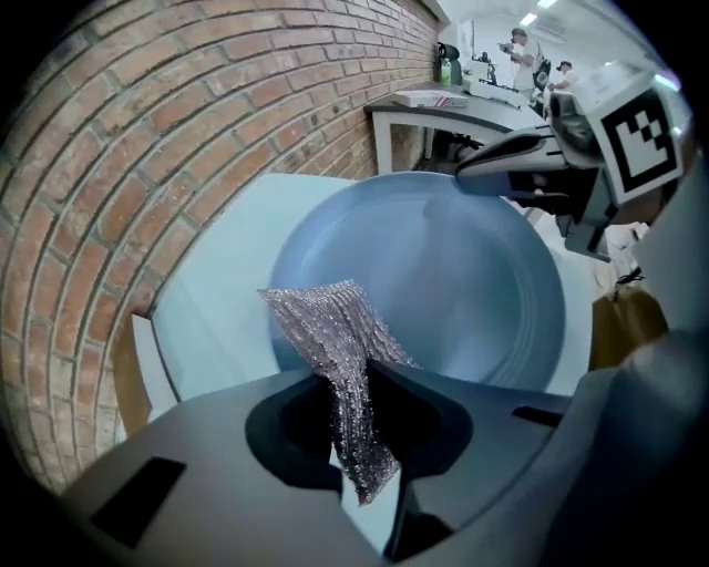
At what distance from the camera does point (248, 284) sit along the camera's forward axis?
0.642 ft

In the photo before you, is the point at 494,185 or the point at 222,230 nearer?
the point at 494,185

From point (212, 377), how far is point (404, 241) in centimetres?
26.5

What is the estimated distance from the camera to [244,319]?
0.572ft

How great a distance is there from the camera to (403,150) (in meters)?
0.959

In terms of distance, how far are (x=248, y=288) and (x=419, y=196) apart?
0.228 metres

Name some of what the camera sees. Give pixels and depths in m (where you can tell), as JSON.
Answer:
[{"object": "scrubber", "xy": [329, 328]}, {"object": "plate", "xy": [465, 276], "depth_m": 0.136}]

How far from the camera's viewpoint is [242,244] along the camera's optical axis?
0.233 m

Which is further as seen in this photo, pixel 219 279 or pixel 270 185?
pixel 270 185

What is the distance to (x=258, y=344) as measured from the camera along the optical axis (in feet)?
0.520

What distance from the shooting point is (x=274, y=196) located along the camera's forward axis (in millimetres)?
272

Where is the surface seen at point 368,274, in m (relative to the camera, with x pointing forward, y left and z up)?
(0.156, -0.017, 0.004)

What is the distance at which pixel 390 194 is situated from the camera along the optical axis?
0.558ft

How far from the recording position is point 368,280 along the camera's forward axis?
15.4cm

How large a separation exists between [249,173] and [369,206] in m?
0.310

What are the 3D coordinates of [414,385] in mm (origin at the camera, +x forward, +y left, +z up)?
(63, -28, -47)

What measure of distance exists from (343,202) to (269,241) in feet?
0.405

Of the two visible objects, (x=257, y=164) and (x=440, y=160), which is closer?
(x=257, y=164)
